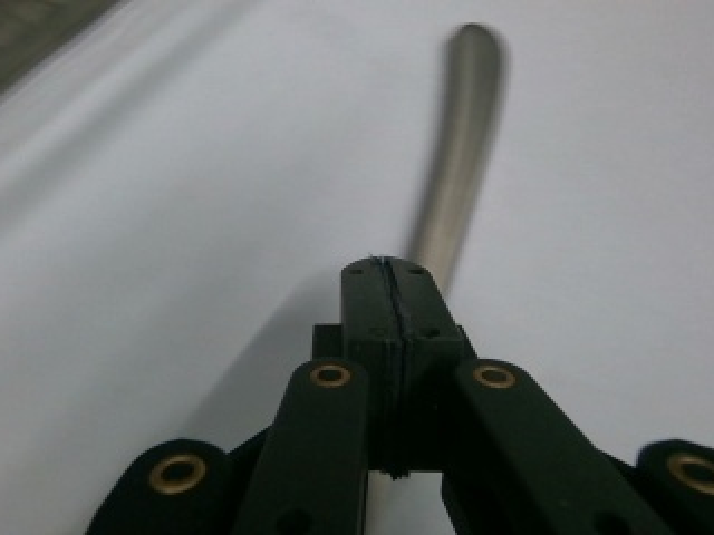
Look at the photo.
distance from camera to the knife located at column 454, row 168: 0.140 meters.
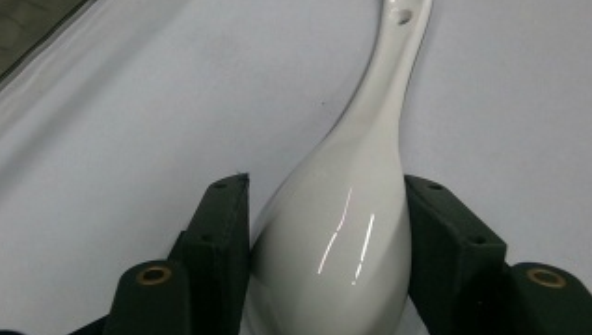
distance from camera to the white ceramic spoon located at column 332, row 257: 0.076 meters.
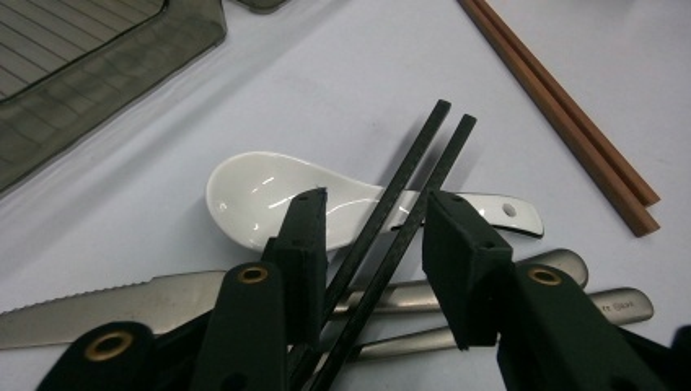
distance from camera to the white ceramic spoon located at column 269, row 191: 0.133 meters.
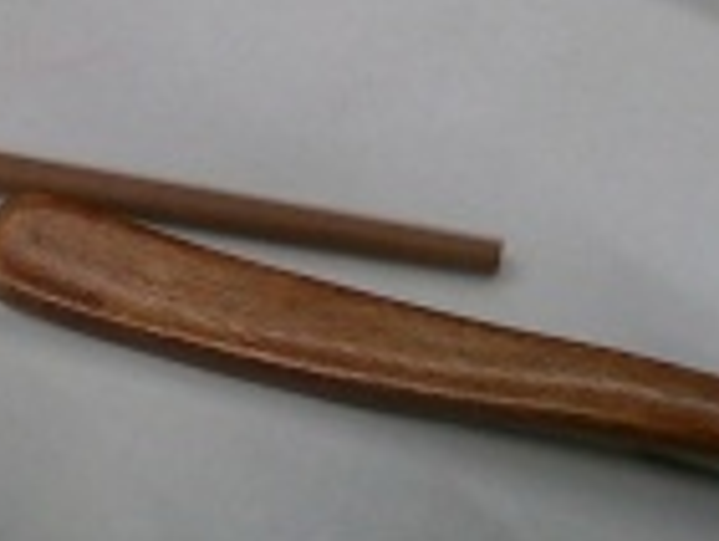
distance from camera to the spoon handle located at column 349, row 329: 0.138 meters.
